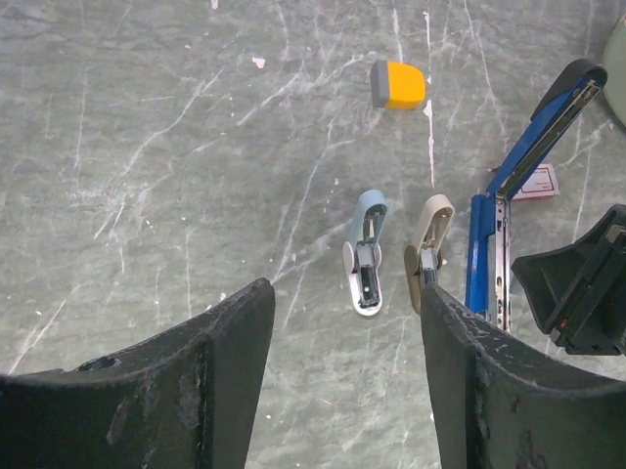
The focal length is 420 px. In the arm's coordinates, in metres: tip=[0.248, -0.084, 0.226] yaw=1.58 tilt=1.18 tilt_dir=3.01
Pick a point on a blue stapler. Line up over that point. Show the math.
Blue stapler: pixel (579, 83)
Spot straight below the gripper: (268, 324)
Error right in the picture ≈ 0.208 m
Error up in the picture ≈ 0.184 m
Picture right, in the arm's axes = (cos(yaw), sin(yaw)) = (cos(1.58), sin(1.58)) = (-0.009, 1.000)
Picture up, in the arm's axes = (-sin(yaw), cos(yaw)) = (-1.000, -0.009)
Move = error right · picture right + error up · picture up = 0.208 · (-0.009, 1.000) + 0.184 · (-1.000, -0.009) = (-0.186, 0.206) m
Target = tip + move = (0.248, -0.084) + (-0.186, 0.206) = (0.062, 0.122) m
Length of the move = √((-0.186)² + 0.206²) = 0.278 m
Already lined up (within 0.02 m)? 0.278 ≥ 0.02, so no
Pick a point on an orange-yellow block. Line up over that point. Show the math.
Orange-yellow block: pixel (397, 80)
Spot straight below the gripper: (268, 324)
Error right in the picture ≈ 0.104 m
Error up in the picture ≈ 0.239 m
Picture right, in the arm's axes = (cos(yaw), sin(yaw)) = (cos(1.58), sin(1.58)) = (-0.009, 1.000)
Picture up, in the arm's axes = (-sin(yaw), cos(yaw)) = (-1.000, -0.009)
Move = error right · picture right + error up · picture up = 0.104 · (-0.009, 1.000) + 0.239 · (-1.000, -0.009) = (-0.240, 0.102) m
Target = tip + move = (0.248, -0.084) + (-0.240, 0.102) = (0.008, 0.018) m
Length of the move = √((-0.240)² + 0.102²) = 0.261 m
Already lined up (within 0.02 m)? 0.261 ≥ 0.02, so no
